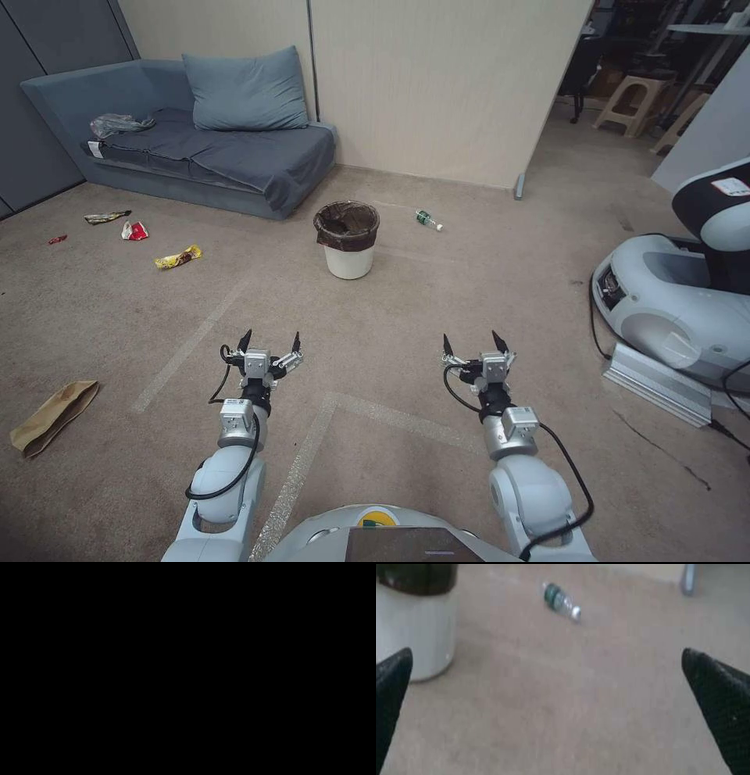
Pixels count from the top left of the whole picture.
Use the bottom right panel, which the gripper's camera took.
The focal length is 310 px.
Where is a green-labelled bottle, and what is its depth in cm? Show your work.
Location: (560, 600)
Endpoints: (542, 585), (579, 622)
Apparent size = √((579 - 542)² + (622 - 585)²) = 52 px
Actual size ≈ 16.6 cm
Distance from the camera = focal length × actual size / apparent size = 310 × 16.6 / 52 = 99.0 cm
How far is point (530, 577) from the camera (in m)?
1.251
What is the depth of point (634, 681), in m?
0.763
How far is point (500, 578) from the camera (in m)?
1.208
